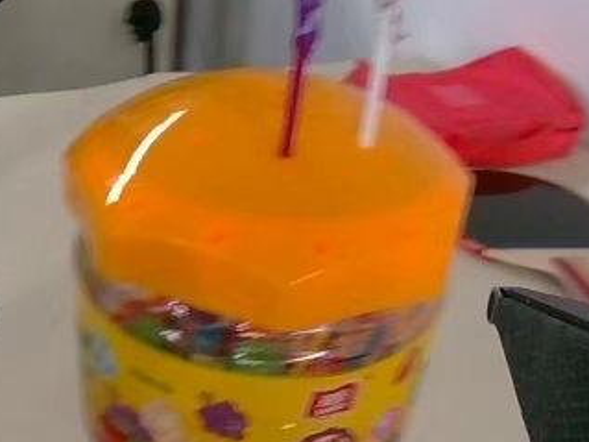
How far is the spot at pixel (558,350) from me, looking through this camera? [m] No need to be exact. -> 0.09
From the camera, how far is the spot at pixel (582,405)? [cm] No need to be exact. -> 8
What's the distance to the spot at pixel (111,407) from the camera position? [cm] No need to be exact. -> 25
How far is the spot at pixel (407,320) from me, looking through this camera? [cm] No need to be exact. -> 24
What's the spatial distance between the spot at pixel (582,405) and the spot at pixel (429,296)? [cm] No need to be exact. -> 16
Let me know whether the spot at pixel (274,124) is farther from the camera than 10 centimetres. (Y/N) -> Y
